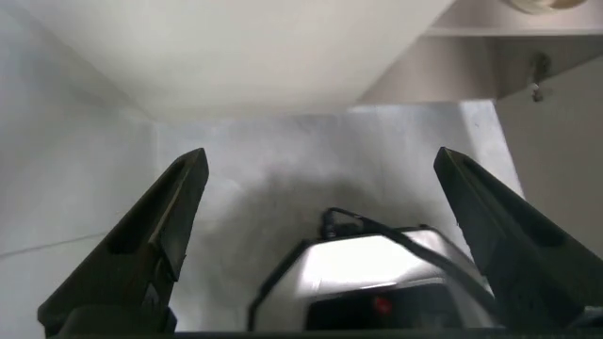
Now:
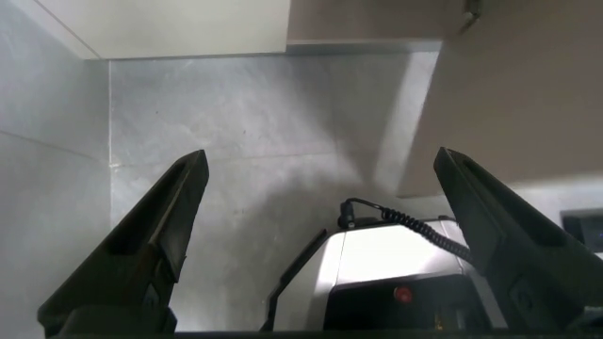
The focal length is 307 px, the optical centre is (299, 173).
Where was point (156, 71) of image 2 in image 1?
[206, 127]
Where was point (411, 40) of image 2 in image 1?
[469, 101]
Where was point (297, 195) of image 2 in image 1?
hidden
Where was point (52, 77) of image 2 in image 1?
[122, 160]
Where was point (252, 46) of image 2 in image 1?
[316, 112]
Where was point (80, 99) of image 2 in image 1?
[140, 170]
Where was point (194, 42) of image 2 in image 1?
[261, 112]
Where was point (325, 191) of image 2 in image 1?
hidden
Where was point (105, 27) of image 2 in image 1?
[178, 108]
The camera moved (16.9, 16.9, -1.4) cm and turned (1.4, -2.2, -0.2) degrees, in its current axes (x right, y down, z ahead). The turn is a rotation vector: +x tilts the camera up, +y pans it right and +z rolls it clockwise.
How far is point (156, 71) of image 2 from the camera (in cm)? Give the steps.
In image 1: (206, 127)
Lens distortion: small
Without the rotation = (206, 127) rotated by (-1.4, 2.2, 0.2) degrees = (219, 135)
Disparity in y = 135 - 71 = 64 px
Pixels from centre = 135 - 173 = -38 px
Depth = (focal length * move down - pixels from centre * move ahead) / disparity = (307 * 16.9 - (-38) * (-1.4)) / 64 = (5188.3 - 53.2) / 64 = 5135.1 / 64 = 80.2 cm
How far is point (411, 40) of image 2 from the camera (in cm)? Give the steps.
In image 1: (469, 101)
Lens distortion: small
Without the rotation = (469, 101) rotated by (-1.4, 2.2, 0.2) degrees = (484, 108)
Disparity in x = 484 - 411 = 73 px
Pixels from centre = 484 - 299 = 185 px
Depth = (focal length * move right - pixels from centre * move ahead) / disparity = (307 * 16.9 - 185 * (-1.4)) / 73 = (5188.3 - (-259)) / 73 = 5447.3 / 73 = 74.6 cm
